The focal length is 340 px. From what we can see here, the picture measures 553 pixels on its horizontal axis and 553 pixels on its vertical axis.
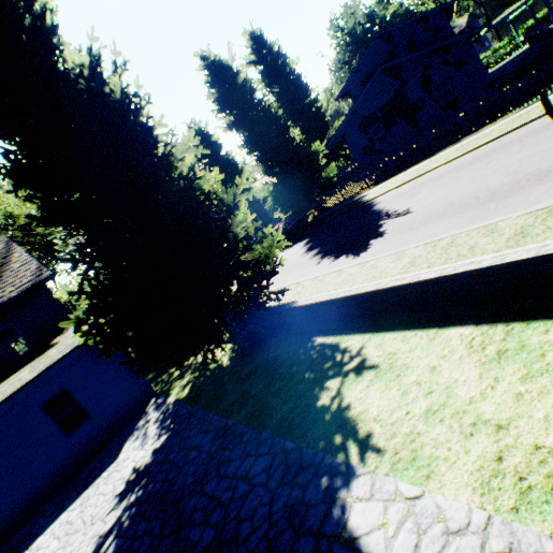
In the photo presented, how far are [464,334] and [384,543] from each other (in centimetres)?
330

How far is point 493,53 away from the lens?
51317 mm

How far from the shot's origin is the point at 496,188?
995cm

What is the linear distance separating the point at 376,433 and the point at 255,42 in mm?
56110

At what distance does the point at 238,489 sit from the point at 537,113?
17088 millimetres

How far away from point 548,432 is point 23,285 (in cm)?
2021

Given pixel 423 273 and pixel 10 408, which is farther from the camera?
pixel 10 408

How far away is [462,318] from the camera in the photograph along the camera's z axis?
6048mm

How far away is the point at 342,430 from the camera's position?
225 inches

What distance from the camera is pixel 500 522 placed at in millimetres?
3314

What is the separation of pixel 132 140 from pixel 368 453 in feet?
31.6

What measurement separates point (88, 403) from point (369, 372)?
449 inches

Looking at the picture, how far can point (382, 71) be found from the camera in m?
23.5

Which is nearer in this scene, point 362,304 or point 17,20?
point 362,304

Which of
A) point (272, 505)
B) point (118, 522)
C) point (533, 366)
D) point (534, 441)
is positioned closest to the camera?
point (534, 441)

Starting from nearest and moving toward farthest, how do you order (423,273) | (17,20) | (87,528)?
(423,273) < (87,528) < (17,20)

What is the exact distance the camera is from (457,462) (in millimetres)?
4040

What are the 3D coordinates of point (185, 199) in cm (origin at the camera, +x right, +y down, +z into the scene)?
(-256, -221, 962)

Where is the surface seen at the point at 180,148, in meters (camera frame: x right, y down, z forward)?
(-3.22, -4.35, 11.42)

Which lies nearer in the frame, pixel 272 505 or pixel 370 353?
pixel 272 505

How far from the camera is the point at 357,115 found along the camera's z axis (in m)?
25.6

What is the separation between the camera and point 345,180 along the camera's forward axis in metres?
38.9

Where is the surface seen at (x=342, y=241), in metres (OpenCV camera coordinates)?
(3.20, -1.78, 16.54)
